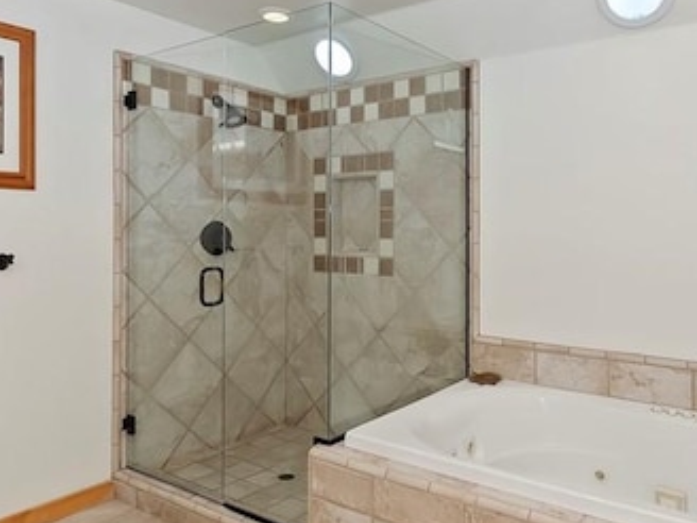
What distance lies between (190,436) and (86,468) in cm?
45

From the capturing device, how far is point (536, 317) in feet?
8.50

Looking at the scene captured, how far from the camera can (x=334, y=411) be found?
2439 millimetres

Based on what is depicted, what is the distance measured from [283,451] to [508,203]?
1.59 metres

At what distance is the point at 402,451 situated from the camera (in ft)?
6.23

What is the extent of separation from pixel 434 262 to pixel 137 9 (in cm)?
189

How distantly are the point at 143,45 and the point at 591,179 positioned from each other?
2.21 metres

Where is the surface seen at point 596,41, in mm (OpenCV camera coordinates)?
(1049, -928, 2346)

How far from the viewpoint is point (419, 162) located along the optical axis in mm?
2719

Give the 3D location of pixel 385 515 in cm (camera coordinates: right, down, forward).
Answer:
(12, 78, 183)

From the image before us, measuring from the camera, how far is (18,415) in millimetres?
2534

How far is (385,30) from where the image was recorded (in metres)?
2.67

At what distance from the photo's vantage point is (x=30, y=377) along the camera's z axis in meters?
2.57

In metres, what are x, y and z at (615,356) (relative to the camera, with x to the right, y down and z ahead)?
(1.12, 0.39, 2.36)

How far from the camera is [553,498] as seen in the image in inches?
62.2

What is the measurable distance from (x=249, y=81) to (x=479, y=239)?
1.34 m

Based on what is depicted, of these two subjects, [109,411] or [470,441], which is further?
[109,411]

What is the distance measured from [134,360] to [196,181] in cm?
91

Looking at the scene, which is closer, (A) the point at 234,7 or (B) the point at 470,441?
(B) the point at 470,441

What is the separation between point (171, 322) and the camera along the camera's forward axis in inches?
116
